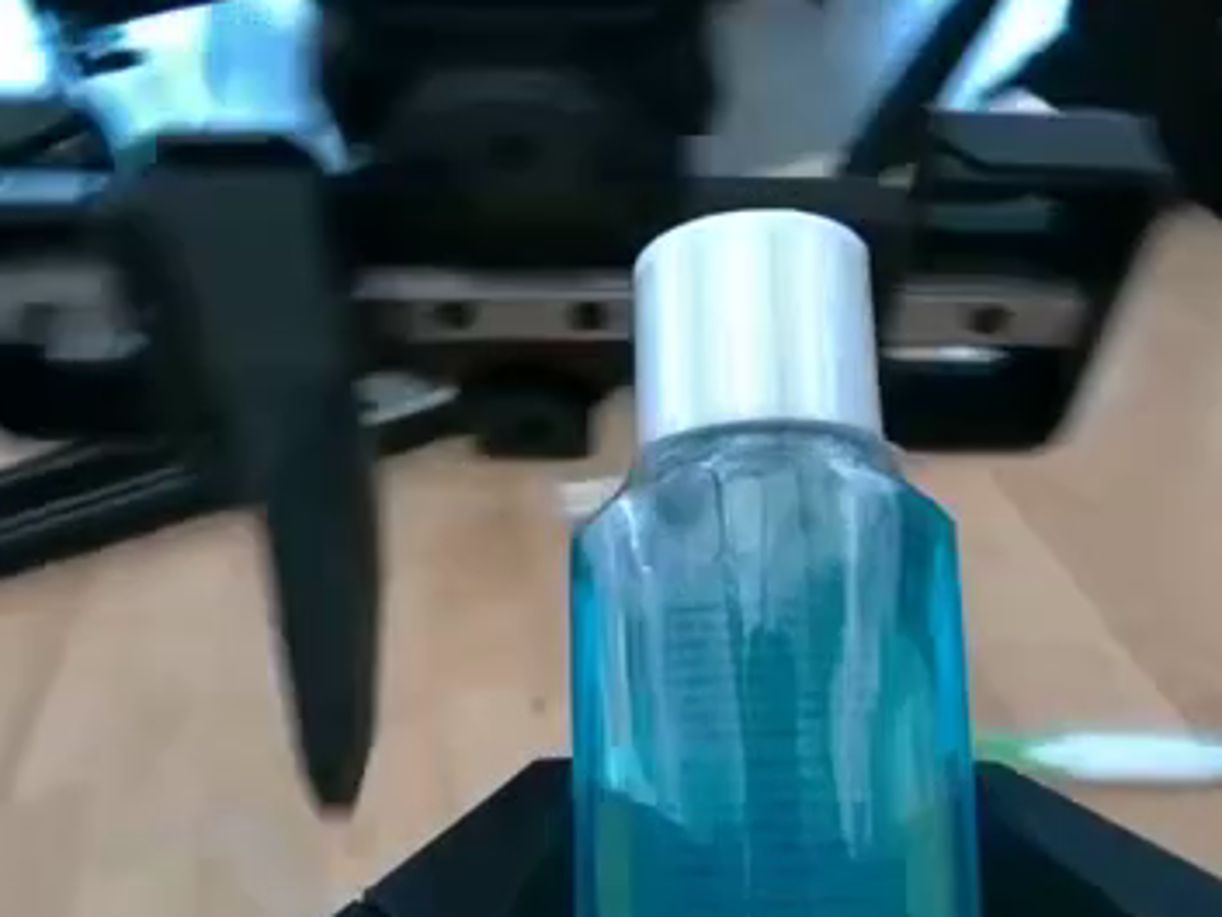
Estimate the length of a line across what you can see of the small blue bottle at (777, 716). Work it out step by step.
Physical size ≈ 3.4 cm
Edge pixels: (572, 720), (965, 713)
Size in the image = √((965 - 572)² + (720 - 713)²) = 393 px
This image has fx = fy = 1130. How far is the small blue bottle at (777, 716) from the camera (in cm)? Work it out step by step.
Depth = focal length · physical size / size in the image = 1130 · 3.4 / 393 = 9.8 cm
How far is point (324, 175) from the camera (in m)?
0.150
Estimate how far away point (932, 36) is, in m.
0.504
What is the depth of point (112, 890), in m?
0.395
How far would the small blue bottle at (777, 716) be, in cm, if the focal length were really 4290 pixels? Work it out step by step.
Depth = focal length · physical size / size in the image = 4290 · 3.4 / 393 = 37.1 cm
